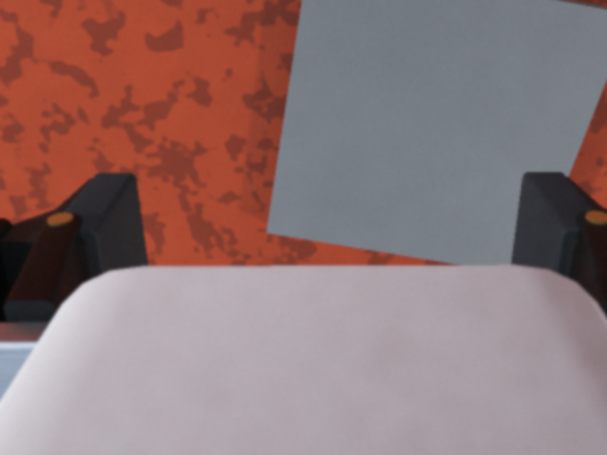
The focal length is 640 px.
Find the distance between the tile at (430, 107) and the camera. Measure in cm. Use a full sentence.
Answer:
From the viewpoint of this photo, the tile at (430, 107) is 21.1 cm away.
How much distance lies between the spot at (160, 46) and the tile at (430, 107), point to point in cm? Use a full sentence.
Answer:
The segment joining the spot at (160, 46) and the tile at (430, 107) has a length of 9.3 cm.
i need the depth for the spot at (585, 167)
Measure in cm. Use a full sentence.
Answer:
The distance from the camera to the spot at (585, 167) is 22.6 cm.
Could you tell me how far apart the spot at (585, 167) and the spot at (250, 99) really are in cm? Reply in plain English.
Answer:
Straight-line distance, the spot at (585, 167) to the spot at (250, 99): 12.2 cm.
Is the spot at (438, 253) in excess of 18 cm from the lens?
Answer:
Yes
